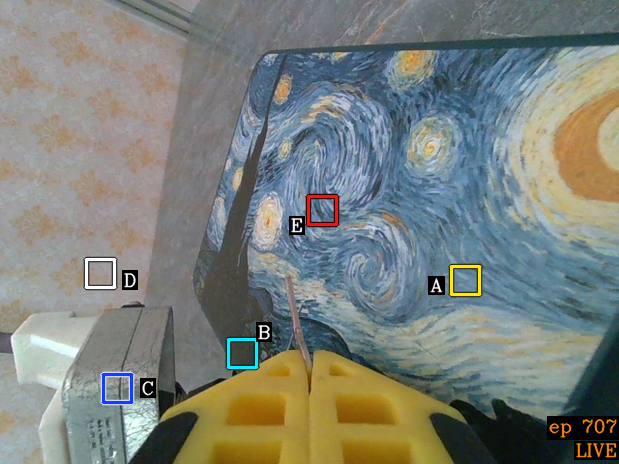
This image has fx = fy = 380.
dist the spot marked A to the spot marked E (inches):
2.1
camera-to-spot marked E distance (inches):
4.7
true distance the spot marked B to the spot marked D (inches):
22.3
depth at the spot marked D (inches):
24.2
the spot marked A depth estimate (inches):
3.1
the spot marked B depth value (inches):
5.8
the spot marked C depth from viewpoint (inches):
4.1
